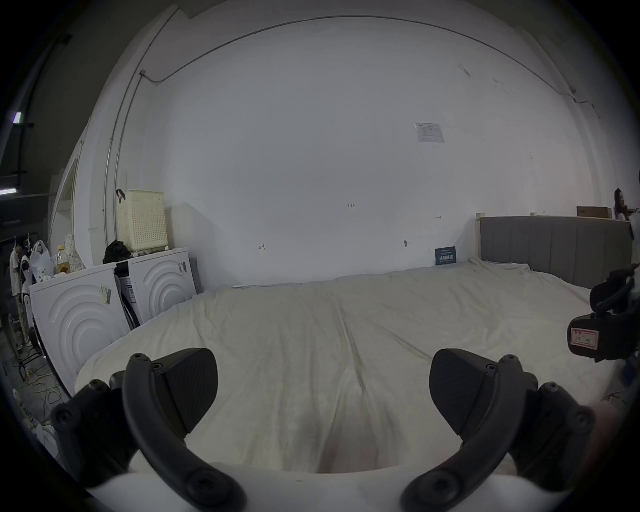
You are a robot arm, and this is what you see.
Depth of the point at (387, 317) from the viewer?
About 59.1 centimeters.
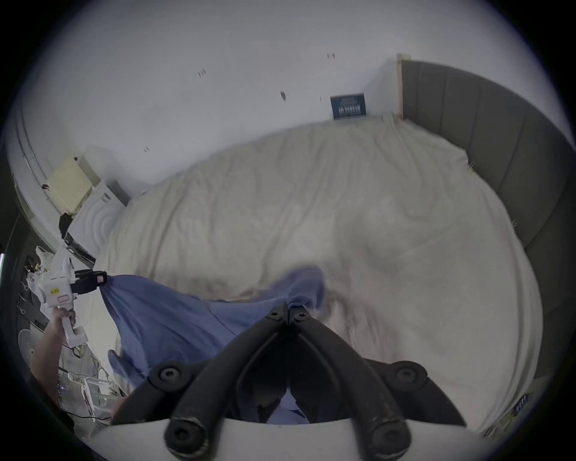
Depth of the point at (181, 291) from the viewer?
About 34.2 centimeters.
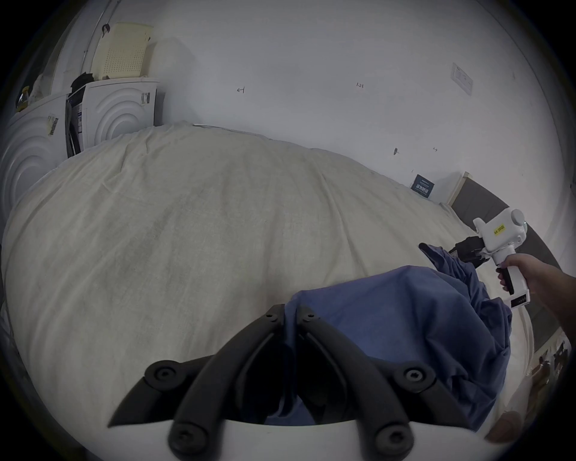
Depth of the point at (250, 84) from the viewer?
About 72.7 centimeters.
